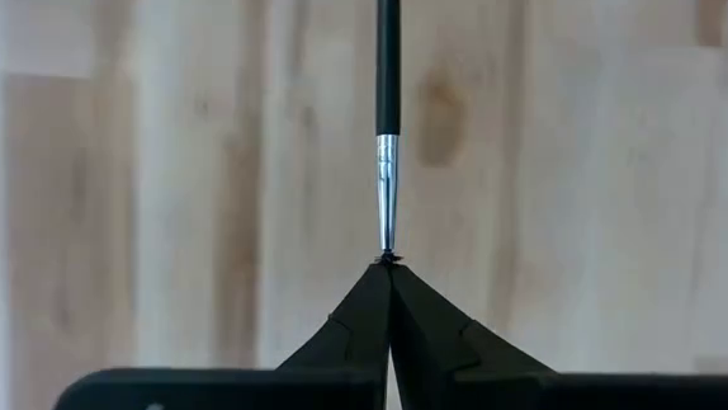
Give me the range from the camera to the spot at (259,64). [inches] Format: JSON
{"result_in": 5.6}

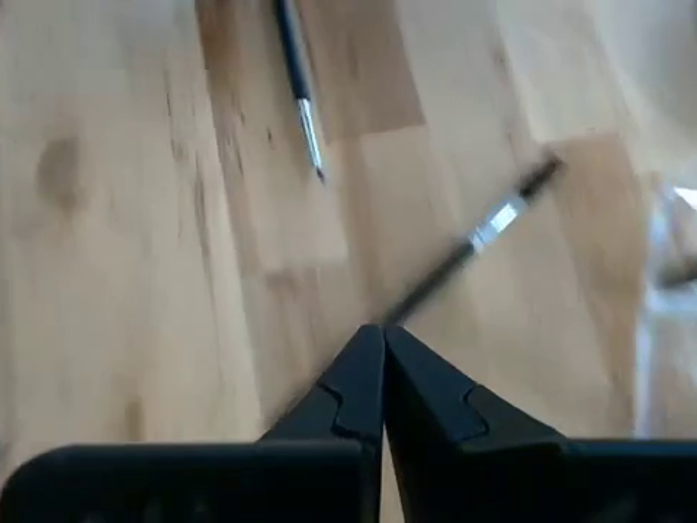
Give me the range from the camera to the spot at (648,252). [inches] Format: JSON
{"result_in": 7.5}

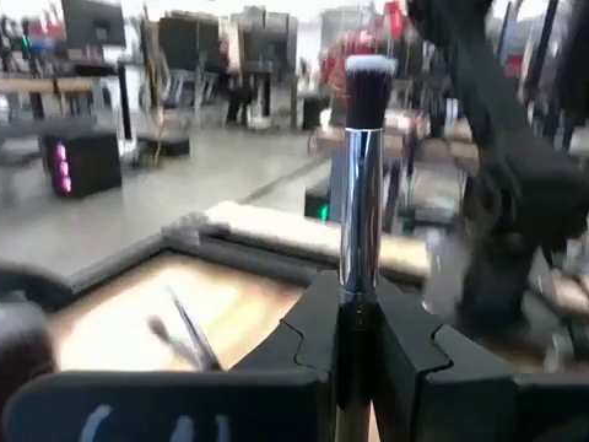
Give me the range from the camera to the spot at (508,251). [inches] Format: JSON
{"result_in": 12.5}

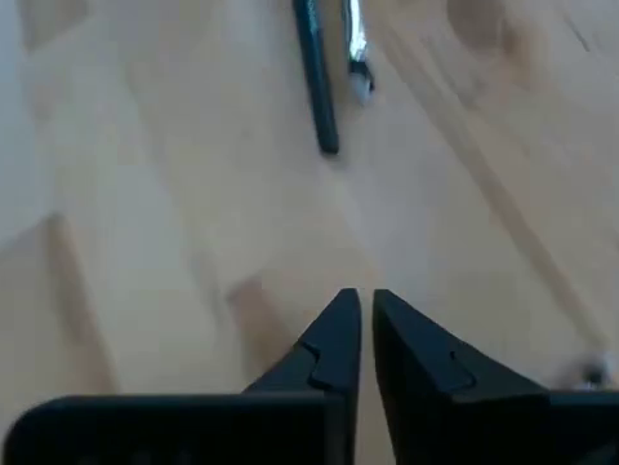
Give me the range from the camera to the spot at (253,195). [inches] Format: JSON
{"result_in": 5.3}

